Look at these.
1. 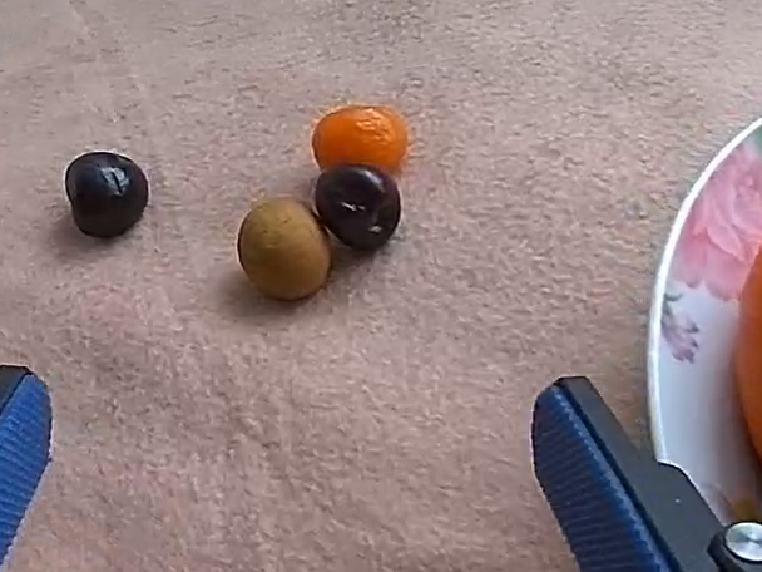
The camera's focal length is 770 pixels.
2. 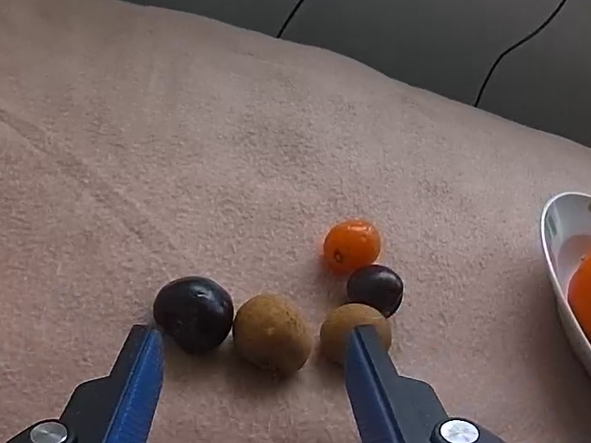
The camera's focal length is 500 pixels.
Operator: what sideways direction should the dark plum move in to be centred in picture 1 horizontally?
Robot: Right.
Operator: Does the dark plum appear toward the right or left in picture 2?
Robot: Left.
